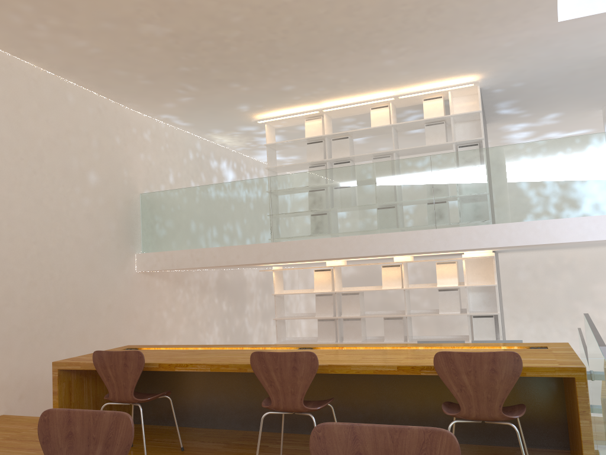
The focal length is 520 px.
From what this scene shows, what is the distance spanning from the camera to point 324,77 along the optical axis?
599cm

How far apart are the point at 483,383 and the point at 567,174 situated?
128 inches

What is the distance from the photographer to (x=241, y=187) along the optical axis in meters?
6.16

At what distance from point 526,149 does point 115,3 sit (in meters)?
3.94

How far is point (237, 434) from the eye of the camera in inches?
145

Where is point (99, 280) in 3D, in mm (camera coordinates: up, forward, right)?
(-597, 5913, -2297)

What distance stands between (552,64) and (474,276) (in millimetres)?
2621

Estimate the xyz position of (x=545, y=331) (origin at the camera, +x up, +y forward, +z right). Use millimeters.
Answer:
(-1904, 9620, 4442)

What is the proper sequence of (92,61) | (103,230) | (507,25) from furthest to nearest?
(103,230) > (92,61) > (507,25)

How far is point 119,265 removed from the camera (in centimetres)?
624

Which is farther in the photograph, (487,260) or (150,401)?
(487,260)

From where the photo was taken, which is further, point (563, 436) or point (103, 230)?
point (103, 230)

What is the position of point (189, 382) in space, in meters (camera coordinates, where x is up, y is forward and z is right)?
(-1.17, 3.95, -0.85)

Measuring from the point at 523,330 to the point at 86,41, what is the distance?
28.3ft

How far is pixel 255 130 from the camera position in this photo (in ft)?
26.1

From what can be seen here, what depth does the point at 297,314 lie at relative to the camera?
7.33m

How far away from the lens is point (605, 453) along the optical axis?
2.22 metres

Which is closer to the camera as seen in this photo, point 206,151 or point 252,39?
point 252,39

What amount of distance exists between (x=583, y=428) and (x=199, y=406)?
8.51 ft

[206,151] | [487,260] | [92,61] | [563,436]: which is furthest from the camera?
[206,151]

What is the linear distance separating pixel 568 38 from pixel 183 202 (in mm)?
4589

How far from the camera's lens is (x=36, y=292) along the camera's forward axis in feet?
16.8

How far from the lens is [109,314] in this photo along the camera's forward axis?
237 inches
